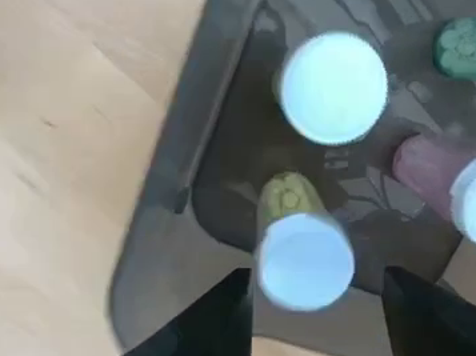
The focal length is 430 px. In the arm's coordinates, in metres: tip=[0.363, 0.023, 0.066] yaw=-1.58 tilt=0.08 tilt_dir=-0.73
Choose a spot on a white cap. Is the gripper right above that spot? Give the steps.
White cap: pixel (304, 260)
Spot straight below the gripper: (324, 286)
Error right in the picture ≈ -0.005 m
Error up in the picture ≈ 0.007 m
Picture right, in the arm's axes = (cos(yaw), sin(yaw)) = (cos(-1.58), sin(-1.58)) = (-0.009, -1.000)
Picture up, in the arm's axes = (-sin(yaw), cos(yaw)) = (1.000, -0.009)
Move = error right · picture right + error up · picture up = -0.005 · (-0.009, -1.000) + 0.007 · (1.000, -0.009) = (0.007, 0.005) m
Target = tip + move = (0.363, 0.023) + (0.007, 0.005) = (0.370, 0.028) m
Distance to move = √(0.007² + 0.005²) = 0.009 m
Lined up (within 0.02 m)? 0.009 < 0.02, so yes
